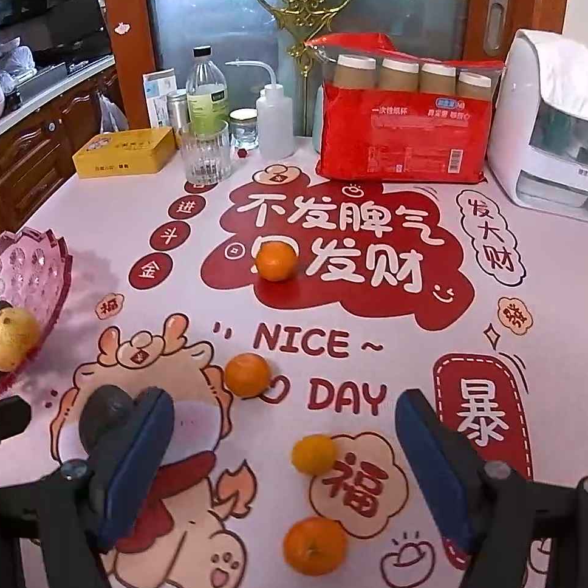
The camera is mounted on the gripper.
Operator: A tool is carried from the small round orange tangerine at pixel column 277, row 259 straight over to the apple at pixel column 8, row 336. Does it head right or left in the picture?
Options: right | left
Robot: left
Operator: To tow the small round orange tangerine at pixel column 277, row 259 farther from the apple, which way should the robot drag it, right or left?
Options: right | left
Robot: right
